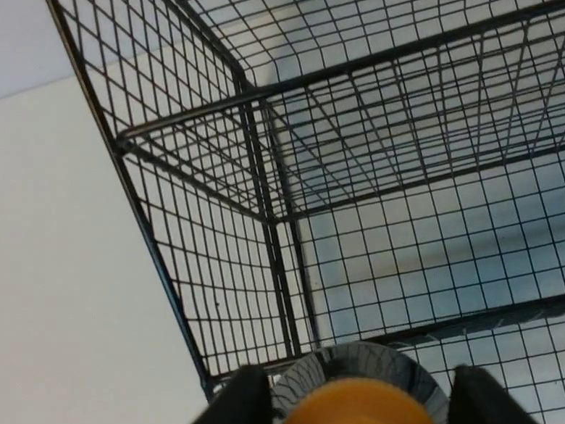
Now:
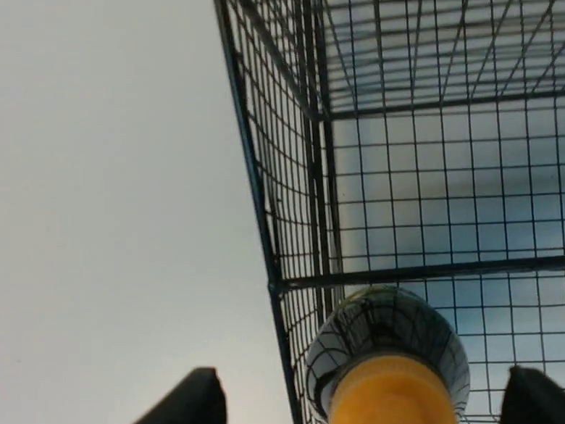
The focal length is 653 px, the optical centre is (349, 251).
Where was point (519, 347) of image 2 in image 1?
hidden
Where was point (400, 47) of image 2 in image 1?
[358, 142]
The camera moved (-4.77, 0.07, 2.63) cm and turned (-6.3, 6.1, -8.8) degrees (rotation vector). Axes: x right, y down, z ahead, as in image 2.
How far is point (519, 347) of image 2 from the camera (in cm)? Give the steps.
Match in image 1: hidden, so can't triangulate
Depth ~ 34.3 cm
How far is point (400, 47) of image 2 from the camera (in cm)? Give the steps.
Match in image 1: (358, 142)
Lens distortion: small
Without the rotation = (358, 142) rotated by (6.3, -6.1, 8.8) degrees = (311, 64)
Disparity in x = 311 - 400 = -89 px
Pixels from centre = 311 - 349 = -38 px
Depth = (focal length * move right - pixels from centre * move ahead) / disparity = (653 * (-4.77) - (-38) * 2.63) / (-89) = (-3114.81 - (-99.94)) / (-89) = -3014.87 / (-89) = 33.9 cm
